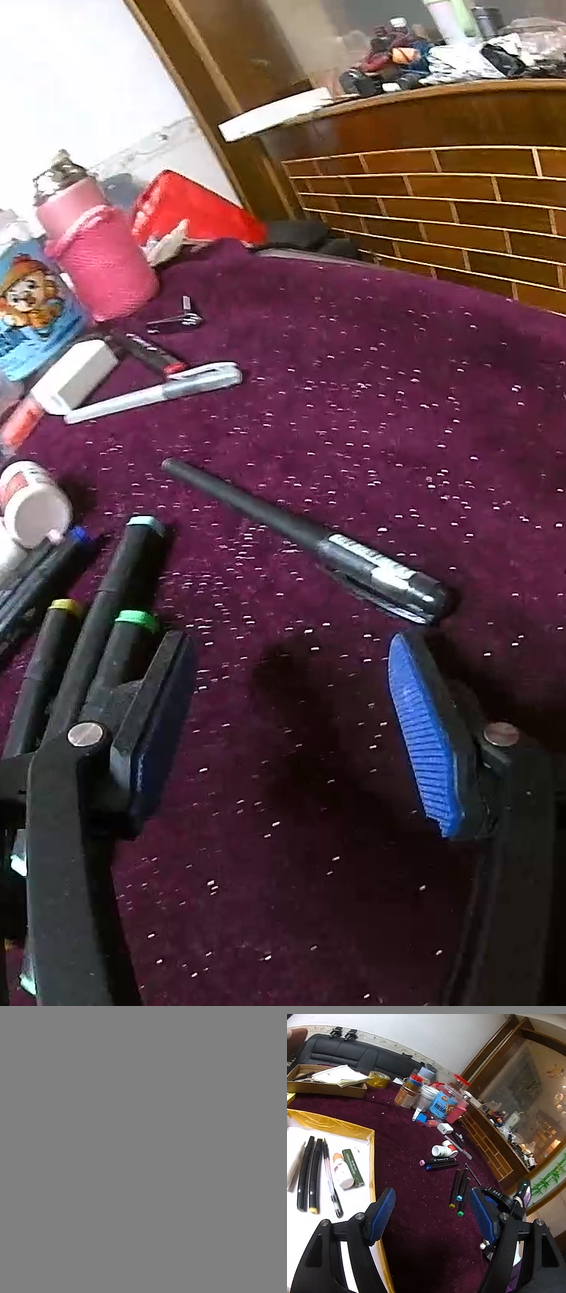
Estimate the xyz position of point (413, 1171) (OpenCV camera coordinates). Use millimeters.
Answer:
(-31, 40, 304)

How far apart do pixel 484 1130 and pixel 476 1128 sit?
0.093m

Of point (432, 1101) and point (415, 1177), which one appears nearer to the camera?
point (415, 1177)

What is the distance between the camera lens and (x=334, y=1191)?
6.52 inches

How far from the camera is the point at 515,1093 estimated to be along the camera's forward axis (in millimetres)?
1068

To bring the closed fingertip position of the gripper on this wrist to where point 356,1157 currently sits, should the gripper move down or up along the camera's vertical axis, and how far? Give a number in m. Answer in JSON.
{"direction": "up", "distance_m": 0.030}

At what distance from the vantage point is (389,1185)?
9.53 inches

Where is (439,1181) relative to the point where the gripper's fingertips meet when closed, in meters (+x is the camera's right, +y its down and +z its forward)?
(0.025, 0.035, 0.197)

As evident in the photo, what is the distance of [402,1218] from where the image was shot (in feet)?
0.682

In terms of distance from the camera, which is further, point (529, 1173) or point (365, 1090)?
point (529, 1173)

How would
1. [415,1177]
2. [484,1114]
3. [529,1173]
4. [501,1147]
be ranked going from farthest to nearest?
[484,1114] > [501,1147] > [529,1173] > [415,1177]

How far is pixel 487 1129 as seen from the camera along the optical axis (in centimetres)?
110.9

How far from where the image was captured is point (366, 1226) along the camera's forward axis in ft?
0.217

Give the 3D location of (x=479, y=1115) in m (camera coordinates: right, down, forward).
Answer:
(0.525, -0.376, 1.196)

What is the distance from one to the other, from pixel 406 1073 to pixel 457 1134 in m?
1.182

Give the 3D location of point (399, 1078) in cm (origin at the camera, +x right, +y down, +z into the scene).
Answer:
(-31.7, -87.4, 133.5)

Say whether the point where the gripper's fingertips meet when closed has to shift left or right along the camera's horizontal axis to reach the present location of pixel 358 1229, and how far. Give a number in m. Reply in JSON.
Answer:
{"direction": "left", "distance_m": 0.045}

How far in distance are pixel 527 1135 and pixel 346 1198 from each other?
1319 millimetres

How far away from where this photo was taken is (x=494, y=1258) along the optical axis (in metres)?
0.041

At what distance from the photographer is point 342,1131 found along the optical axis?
0.232m

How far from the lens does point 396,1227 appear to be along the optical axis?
19.0 centimetres

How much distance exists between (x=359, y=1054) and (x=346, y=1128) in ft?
4.323

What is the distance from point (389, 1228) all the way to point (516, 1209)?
25.6 centimetres

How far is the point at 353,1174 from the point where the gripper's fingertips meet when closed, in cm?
14.4

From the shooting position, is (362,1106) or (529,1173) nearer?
(362,1106)

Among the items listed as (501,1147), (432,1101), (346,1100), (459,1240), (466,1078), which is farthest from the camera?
(466,1078)

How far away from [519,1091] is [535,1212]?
117.0cm
